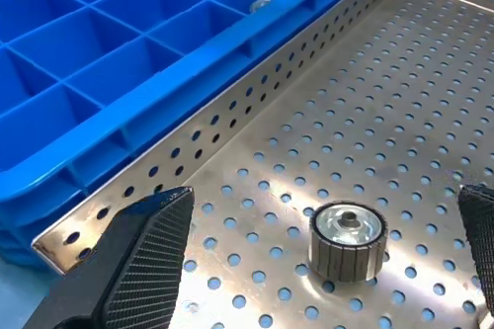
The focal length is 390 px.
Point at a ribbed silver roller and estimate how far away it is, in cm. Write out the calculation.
Pixel: (349, 237)
Endpoints: (346, 282), (349, 203)
Span in pixels = √((349 − 346)² + (282 − 203)²) = 79 px
True span ≈ 4.0 cm
Depth = focal length × true span ÷ span in pixels = 390 × 4.0 ÷ 79 = 19.7 cm
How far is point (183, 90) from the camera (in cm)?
21.1
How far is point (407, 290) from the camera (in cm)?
20.0
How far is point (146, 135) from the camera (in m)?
0.20
